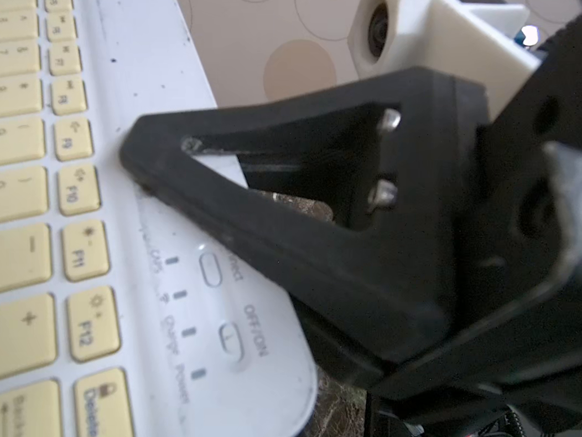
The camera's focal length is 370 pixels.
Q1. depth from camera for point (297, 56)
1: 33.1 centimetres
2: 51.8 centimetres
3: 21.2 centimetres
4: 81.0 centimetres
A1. 2

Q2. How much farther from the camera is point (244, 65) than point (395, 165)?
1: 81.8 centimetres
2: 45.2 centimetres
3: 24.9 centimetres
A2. 2

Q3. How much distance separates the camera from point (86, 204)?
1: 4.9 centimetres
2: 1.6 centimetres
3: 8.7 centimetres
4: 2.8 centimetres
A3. 3

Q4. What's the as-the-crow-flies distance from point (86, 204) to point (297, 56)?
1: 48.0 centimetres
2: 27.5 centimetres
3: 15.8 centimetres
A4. 1

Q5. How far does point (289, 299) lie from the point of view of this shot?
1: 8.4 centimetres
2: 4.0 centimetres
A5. 1

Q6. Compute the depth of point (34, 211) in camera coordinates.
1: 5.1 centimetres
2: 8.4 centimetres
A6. 2

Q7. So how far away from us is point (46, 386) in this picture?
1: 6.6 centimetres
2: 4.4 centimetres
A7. 1

